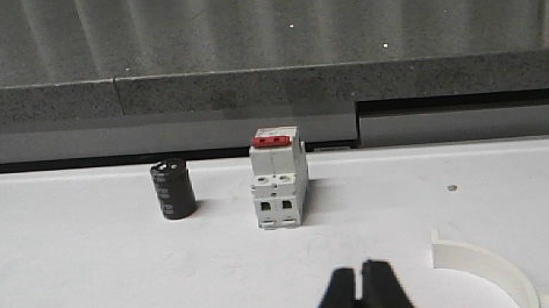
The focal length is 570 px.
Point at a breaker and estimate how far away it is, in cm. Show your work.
Pixel: (278, 149)
Edge pixels: (276, 128), (282, 226)
Span in the image = sqrt((282 - 276)^2 + (226 - 128)^2) = 98 px
Physical span ≈ 8.2 cm
Depth = focal length * physical span / span in the image = 570 * 8.2 / 98 = 47.7 cm
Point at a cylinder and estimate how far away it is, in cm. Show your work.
Pixel: (171, 183)
Edge pixels: (166, 159), (181, 218)
Span in the image = sqrt((181 - 166)^2 + (218 - 159)^2) = 61 px
Physical span ≈ 5.3 cm
Depth = focal length * physical span / span in the image = 570 * 5.3 / 61 = 49.5 cm
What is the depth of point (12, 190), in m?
0.587
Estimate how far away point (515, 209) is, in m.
0.472
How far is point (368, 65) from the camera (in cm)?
54.1
